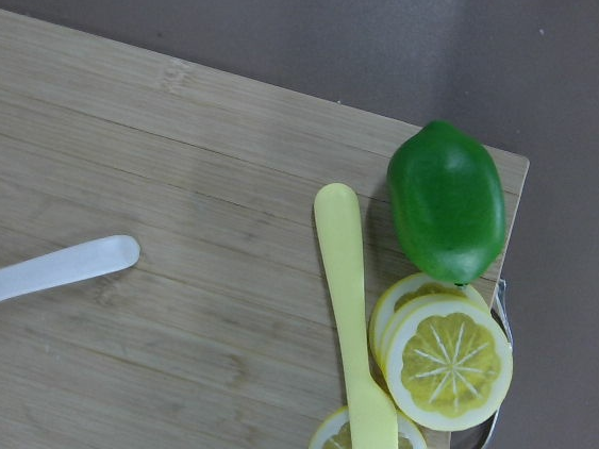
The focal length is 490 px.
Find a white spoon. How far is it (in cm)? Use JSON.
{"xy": [52, 271], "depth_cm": 23.5}
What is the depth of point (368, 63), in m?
0.272
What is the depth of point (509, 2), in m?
0.274
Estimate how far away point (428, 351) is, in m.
0.228
